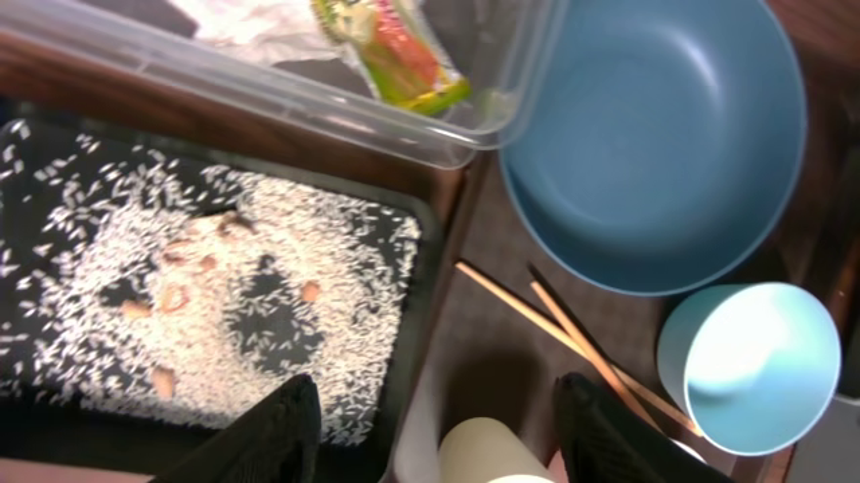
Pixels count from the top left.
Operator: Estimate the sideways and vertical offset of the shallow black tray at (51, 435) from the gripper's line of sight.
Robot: left 22.5 centimetres; down 14.3 centimetres
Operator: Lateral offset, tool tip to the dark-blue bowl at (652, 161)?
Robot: right 15.8 centimetres
